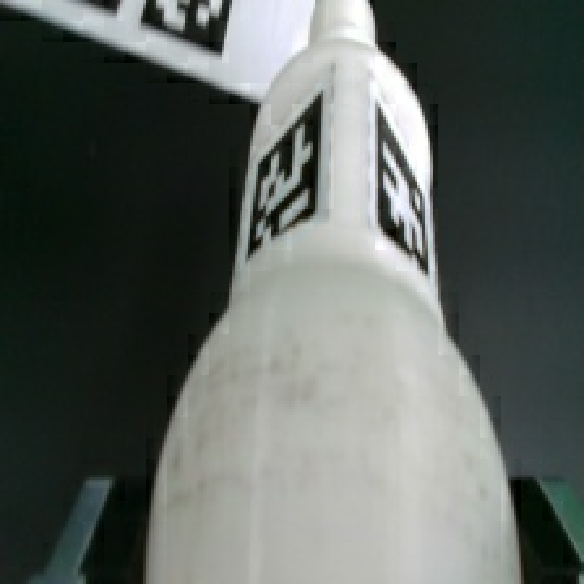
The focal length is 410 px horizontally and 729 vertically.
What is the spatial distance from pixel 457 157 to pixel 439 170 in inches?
0.52

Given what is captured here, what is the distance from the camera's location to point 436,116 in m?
0.244

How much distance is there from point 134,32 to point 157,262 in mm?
80

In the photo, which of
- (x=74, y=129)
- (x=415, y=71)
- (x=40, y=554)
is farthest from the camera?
(x=415, y=71)

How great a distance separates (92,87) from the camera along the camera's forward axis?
218mm

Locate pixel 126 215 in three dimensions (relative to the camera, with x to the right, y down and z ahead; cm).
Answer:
(-8.4, -2.0, 20.4)

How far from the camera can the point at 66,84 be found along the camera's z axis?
21.6 cm

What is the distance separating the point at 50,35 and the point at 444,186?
22.0 cm

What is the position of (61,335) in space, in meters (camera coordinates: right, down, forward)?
(-0.106, 0.012, 0.187)

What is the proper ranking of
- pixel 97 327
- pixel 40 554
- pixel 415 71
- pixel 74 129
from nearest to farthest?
pixel 40 554 < pixel 97 327 < pixel 74 129 < pixel 415 71

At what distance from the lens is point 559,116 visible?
10.08 inches

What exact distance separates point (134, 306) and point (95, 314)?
0.056 feet

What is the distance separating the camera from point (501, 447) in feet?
0.664

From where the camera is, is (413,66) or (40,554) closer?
(40,554)

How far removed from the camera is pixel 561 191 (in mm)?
243

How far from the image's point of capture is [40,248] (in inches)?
7.67

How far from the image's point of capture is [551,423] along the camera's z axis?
0.208 metres

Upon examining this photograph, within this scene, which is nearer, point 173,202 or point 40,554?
point 40,554

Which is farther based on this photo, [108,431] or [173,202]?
[173,202]

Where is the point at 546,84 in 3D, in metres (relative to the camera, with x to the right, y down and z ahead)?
(0.158, -0.072, 0.261)

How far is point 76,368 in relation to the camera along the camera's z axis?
0.185m

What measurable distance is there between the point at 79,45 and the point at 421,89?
0.193 m

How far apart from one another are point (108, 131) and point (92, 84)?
0.019 meters
